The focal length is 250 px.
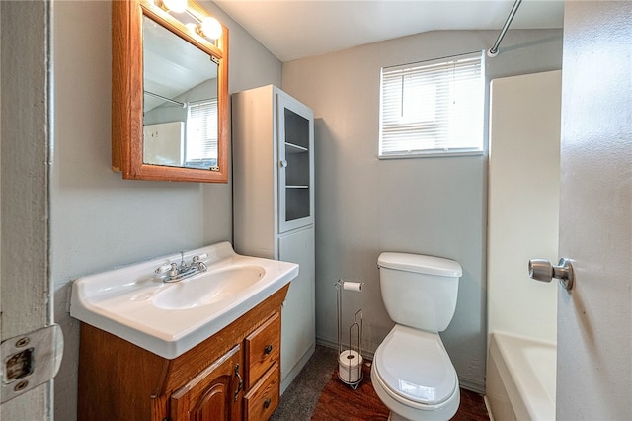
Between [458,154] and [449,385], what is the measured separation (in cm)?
125

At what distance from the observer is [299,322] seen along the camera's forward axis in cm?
165

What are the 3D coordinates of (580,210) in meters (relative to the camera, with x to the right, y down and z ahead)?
(0.57, 0.00, 0.54)

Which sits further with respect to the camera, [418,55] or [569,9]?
[418,55]

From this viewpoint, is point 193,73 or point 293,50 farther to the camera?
point 293,50

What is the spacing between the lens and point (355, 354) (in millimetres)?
1695

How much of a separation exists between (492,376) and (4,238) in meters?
1.99

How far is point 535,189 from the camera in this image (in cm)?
138

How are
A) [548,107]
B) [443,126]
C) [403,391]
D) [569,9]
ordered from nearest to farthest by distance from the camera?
[569,9]
[403,391]
[548,107]
[443,126]

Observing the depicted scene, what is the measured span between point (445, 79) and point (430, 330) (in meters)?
1.58

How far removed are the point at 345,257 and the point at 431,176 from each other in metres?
0.82

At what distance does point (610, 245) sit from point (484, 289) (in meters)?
1.30

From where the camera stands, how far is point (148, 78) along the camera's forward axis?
1026 millimetres

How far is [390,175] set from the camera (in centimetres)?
175

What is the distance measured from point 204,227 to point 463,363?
1.80 meters

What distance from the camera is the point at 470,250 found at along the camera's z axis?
61.5 inches

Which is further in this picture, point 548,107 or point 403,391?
point 548,107

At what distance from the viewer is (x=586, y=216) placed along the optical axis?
0.52 meters

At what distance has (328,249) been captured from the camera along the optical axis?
194cm

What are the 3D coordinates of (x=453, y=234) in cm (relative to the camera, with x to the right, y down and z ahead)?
(88, 15, 159)

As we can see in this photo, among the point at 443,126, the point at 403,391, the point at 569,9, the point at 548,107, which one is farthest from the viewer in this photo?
the point at 443,126

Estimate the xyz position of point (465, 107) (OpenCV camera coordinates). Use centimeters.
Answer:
(95, -66, 159)

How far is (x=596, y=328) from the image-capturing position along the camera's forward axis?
1.53 ft
